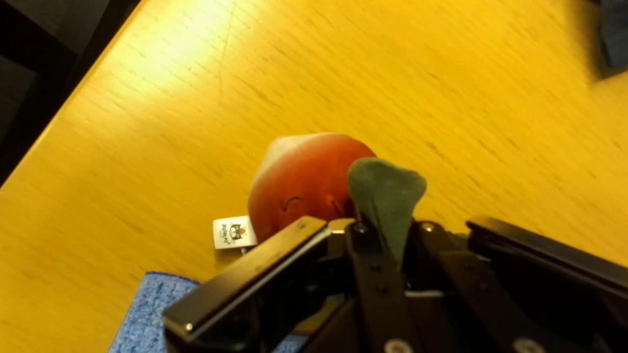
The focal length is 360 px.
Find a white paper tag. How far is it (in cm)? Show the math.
Location: (235, 233)
Endpoints: (231, 217), (236, 248)
Span in the image = sqrt((236 - 231)^2 + (248 - 217)^2) = 31 px
Real span ≈ 2.0 cm
Depth = focal length * real span / span in the image = 360 * 2.0 / 31 = 23.2 cm
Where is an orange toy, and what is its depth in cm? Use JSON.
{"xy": [314, 181], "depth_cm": 16.0}
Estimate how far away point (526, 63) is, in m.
0.274
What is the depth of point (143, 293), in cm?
20.2
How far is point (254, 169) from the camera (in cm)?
23.5
